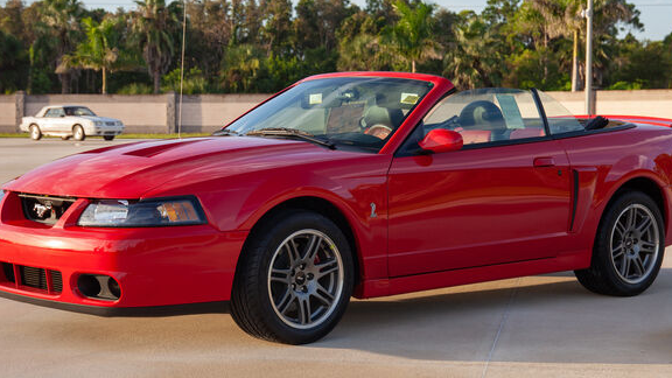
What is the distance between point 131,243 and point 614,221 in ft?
11.4

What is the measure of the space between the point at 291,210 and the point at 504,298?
83.4 inches

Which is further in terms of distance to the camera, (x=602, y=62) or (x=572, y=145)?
(x=602, y=62)

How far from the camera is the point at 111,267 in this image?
437 centimetres

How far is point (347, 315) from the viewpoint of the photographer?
5.74 metres

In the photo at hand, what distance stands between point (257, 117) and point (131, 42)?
62228 mm

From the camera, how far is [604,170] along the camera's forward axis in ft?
20.4

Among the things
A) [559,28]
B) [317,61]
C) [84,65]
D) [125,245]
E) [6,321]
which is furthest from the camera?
[317,61]

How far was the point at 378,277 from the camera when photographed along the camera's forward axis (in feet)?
17.1

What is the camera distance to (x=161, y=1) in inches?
2544

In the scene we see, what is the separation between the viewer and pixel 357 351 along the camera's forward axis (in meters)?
4.86

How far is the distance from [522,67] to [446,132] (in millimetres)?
64097

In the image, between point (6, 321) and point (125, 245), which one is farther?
point (6, 321)

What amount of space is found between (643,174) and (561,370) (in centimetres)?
245

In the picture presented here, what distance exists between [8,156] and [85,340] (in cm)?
2066

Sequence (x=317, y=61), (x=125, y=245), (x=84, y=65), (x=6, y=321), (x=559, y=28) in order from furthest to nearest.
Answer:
(x=317, y=61) → (x=84, y=65) → (x=559, y=28) → (x=6, y=321) → (x=125, y=245)

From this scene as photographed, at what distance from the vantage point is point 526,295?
6452 millimetres

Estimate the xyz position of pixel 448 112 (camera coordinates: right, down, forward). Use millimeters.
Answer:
(693, -470, 5662)

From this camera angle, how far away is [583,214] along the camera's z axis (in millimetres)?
6116

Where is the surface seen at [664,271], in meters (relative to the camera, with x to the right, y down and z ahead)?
(2.64, 0.66, 7.41)

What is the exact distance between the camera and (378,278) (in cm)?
520

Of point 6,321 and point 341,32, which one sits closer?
point 6,321

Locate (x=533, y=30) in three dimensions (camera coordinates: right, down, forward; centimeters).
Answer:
(1232, -985, 5730)
